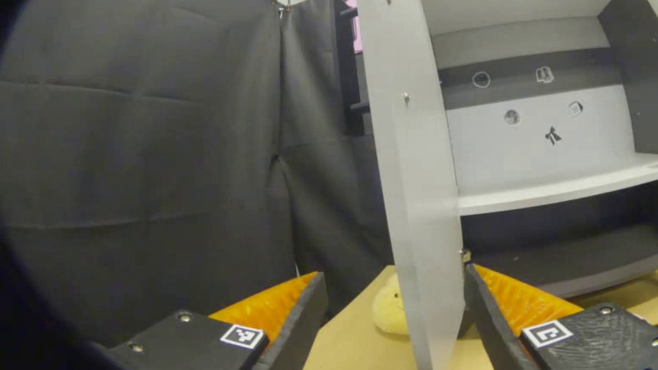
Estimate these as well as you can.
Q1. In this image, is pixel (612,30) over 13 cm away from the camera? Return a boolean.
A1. true

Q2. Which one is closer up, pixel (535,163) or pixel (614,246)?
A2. pixel (614,246)

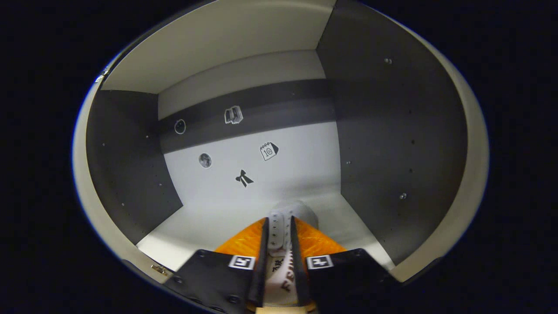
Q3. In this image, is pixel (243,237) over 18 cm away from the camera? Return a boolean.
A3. false

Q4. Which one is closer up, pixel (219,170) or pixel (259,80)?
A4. pixel (259,80)

